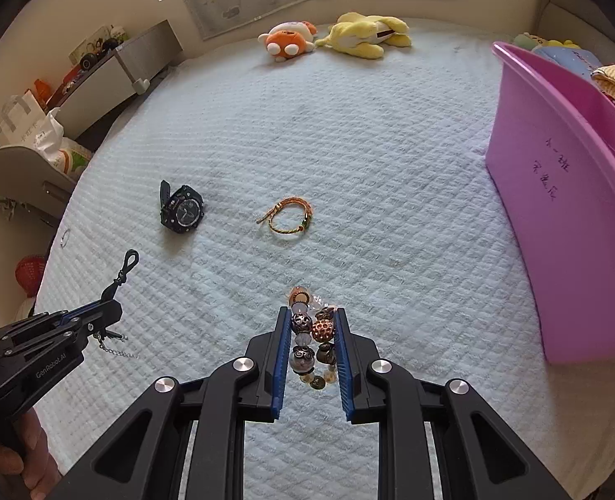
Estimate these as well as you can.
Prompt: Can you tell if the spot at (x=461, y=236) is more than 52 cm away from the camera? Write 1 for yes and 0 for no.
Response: 0

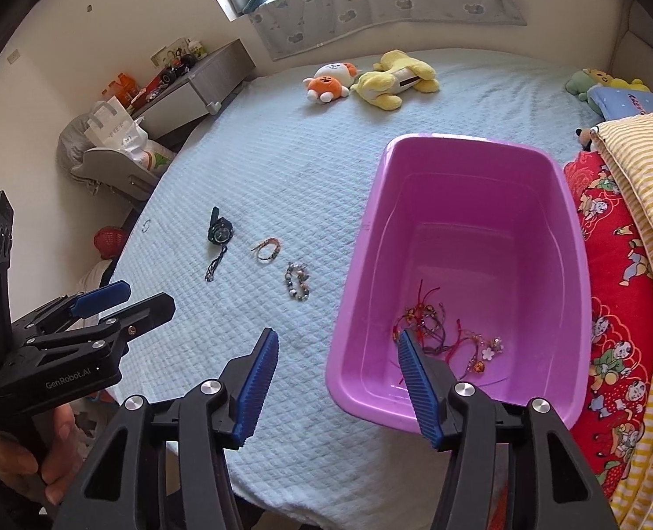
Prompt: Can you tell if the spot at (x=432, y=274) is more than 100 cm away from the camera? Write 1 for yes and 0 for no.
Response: 0

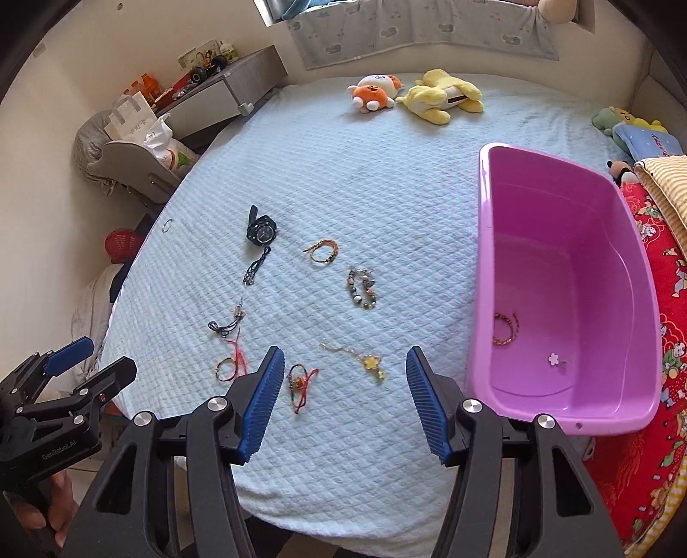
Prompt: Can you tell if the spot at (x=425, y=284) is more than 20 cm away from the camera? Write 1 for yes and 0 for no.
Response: 1

